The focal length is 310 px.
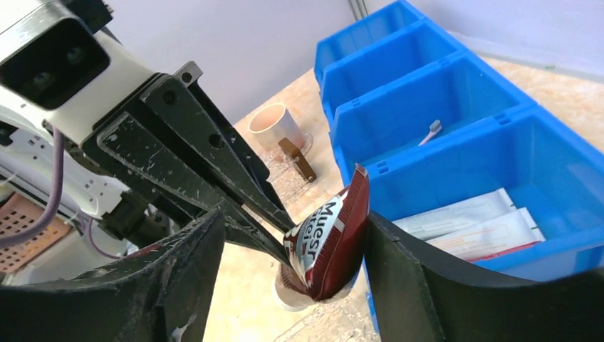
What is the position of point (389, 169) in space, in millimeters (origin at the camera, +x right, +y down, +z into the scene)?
(100, -4, 352)

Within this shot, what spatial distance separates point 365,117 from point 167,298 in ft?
1.42

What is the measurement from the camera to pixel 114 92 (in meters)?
0.16

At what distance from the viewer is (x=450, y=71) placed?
0.44 metres

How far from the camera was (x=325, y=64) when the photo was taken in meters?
0.73

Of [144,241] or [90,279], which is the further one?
[144,241]

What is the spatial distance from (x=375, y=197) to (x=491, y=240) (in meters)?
0.13

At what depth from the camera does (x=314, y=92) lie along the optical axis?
0.79m

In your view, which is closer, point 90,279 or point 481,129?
point 90,279

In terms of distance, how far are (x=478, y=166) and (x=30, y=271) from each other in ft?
3.74

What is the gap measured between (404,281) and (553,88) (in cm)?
53.4

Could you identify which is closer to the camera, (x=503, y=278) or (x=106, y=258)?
(x=503, y=278)

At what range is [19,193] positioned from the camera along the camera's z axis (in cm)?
79.5

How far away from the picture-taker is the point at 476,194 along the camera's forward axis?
0.39 m

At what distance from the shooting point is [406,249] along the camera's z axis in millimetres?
92

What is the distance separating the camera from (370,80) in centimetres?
60.1

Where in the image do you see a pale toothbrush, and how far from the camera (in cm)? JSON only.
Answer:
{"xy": [432, 129], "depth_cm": 48.4}

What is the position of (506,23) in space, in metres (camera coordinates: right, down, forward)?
(0.361, -0.266, 0.539)
